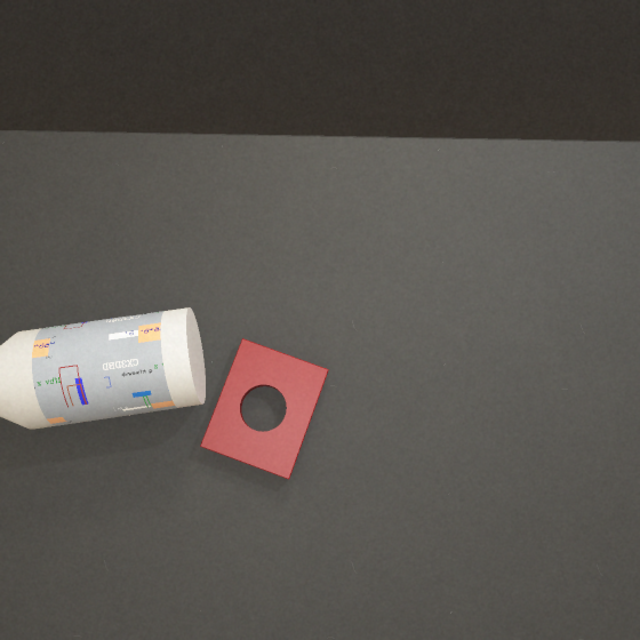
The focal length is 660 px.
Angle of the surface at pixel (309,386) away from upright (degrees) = 90
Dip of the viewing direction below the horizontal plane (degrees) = 78
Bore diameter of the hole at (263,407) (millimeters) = 30
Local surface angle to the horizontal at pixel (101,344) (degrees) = 19
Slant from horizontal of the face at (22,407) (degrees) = 40
